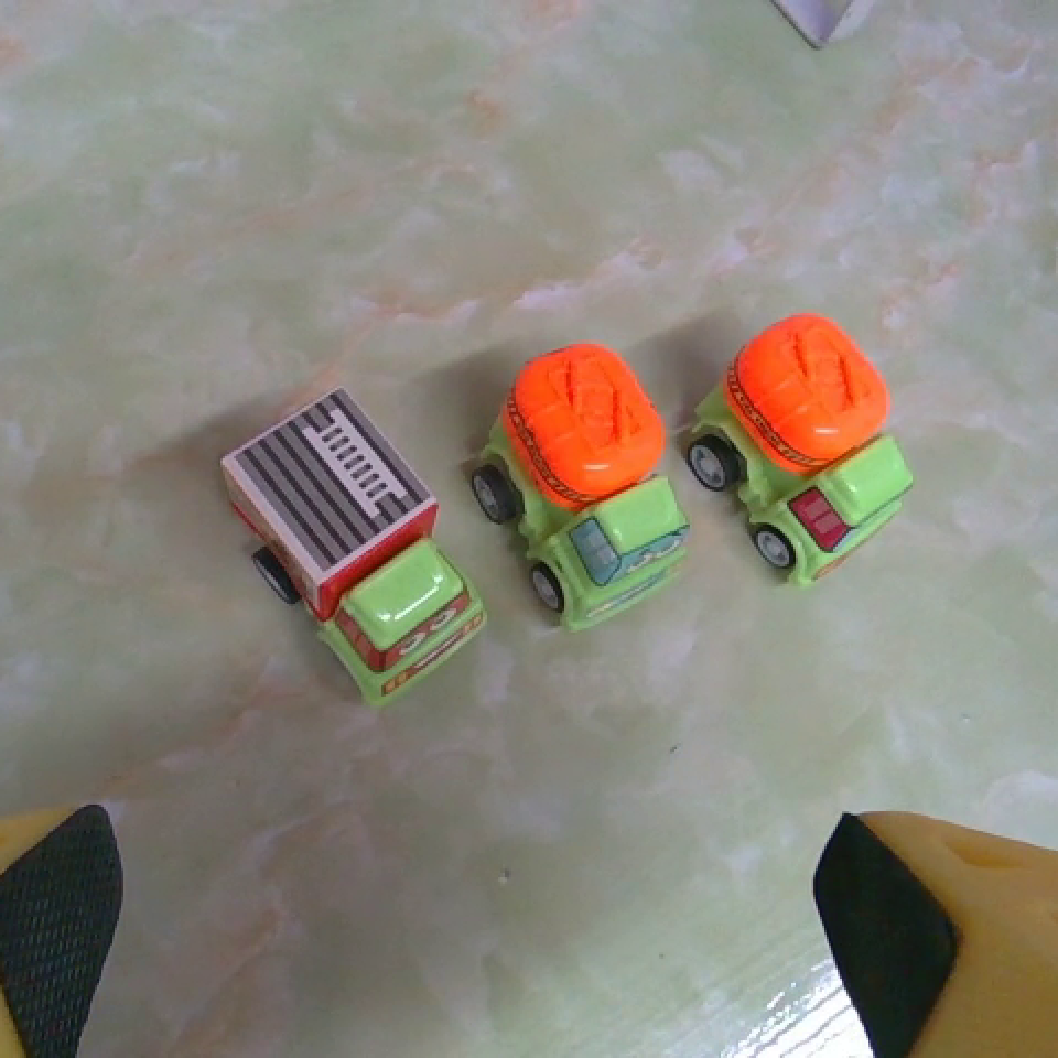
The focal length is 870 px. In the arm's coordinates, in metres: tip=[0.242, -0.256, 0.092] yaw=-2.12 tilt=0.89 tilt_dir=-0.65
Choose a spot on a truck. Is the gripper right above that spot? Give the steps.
Truck: at (358, 541)
Going straight down, the gripper lands at: (419, 828)
Offset right in the image ≈ -0.015 m
Offset up in the image ≈ 0.045 m
Image right, in the arm's axes = (cos(yaw), sin(yaw)) = (cos(-2.12), sin(-2.12)) = (-0.522, -0.853)
Image up, in the arm's axes = (-sin(yaw), cos(yaw)) = (0.853, -0.522)
Move = offset right × image right + offset up × image up = -0.015 × (-0.522, -0.853) + 0.045 × (0.853, -0.522) = (0.046, -0.011) m
Goal = tip + move = (0.242, -0.256) + (0.046, -0.011) = (0.288, -0.267) m
Length of the move = √(0.046² + (-0.011)²) = 0.047 m
Lined up (within 0.02 m)? 0.047 ≥ 0.02, so no
